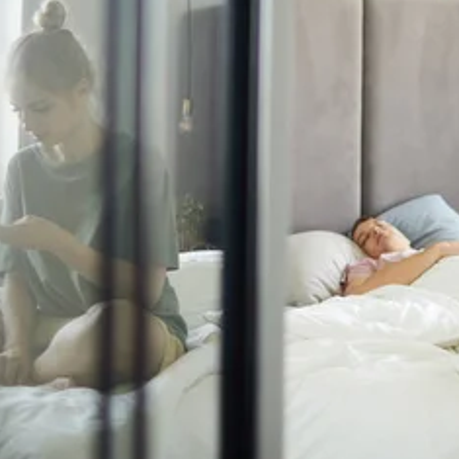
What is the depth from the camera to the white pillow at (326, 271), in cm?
256.2
